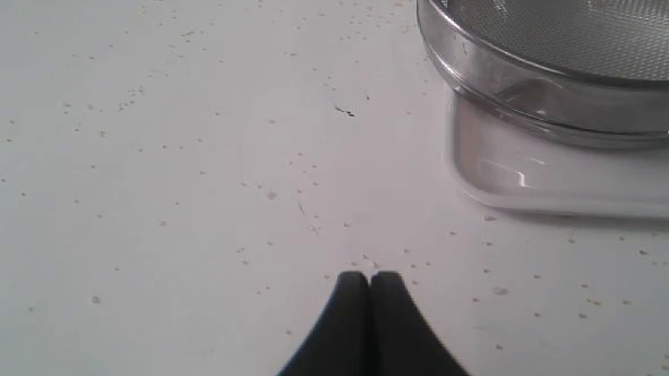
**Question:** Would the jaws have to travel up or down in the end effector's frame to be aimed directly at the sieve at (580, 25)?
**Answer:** To aim directly at the sieve at (580, 25), the end effector must shift, in its own frame, up.

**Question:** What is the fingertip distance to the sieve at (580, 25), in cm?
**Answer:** The sieve at (580, 25) is located 27.0 cm from the end effector's fingertips.

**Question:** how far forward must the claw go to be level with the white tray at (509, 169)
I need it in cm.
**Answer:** The along-axis distance from the fingertips to the white tray at (509, 169) works out to 16.2 cm.

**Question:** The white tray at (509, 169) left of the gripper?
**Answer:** No.

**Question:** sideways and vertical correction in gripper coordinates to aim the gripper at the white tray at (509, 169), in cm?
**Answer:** To line the gripper up with the white tray at (509, 169) in its own frame, it should move 7.4 cm right and 3.0 cm down.

